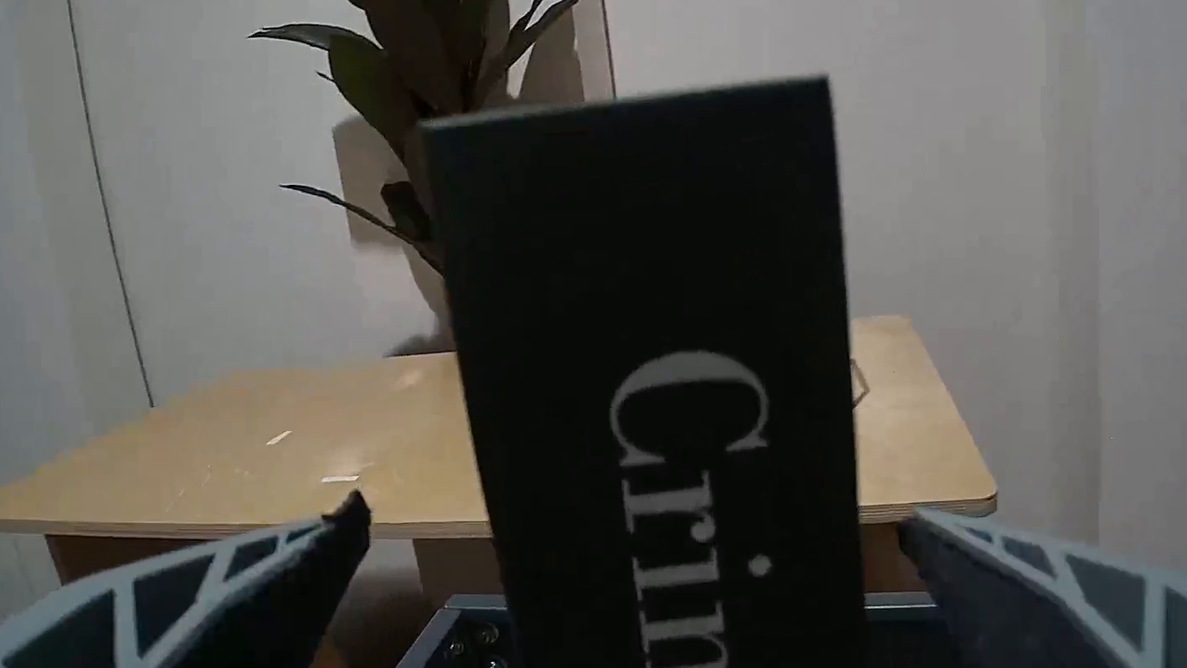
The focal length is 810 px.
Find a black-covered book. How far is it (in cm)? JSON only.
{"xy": [644, 251], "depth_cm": 7.9}
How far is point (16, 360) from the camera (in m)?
1.752
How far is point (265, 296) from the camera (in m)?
1.777
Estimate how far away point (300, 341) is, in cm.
178.2
